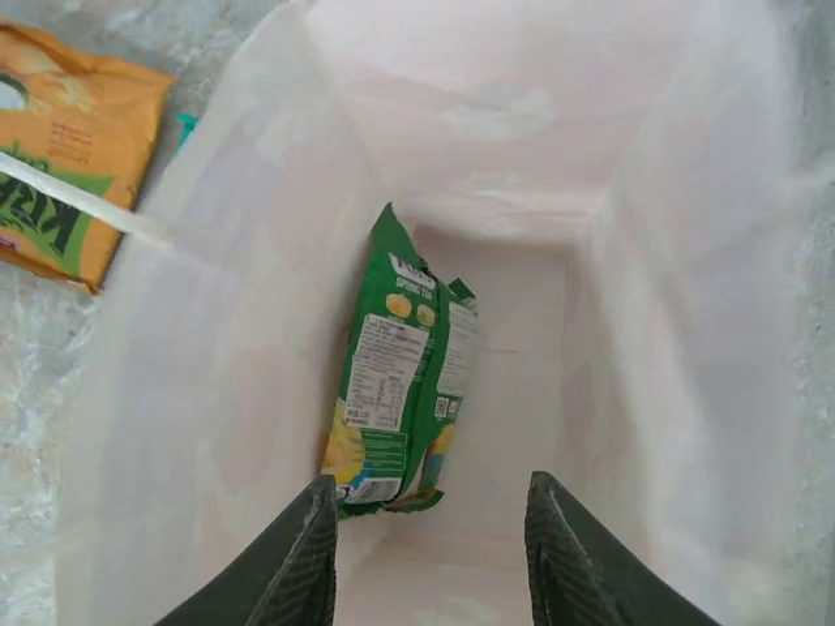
offset to the orange packet, gripper frame:
0.25 meters to the left; 0.04 meters up; 0.32 meters forward
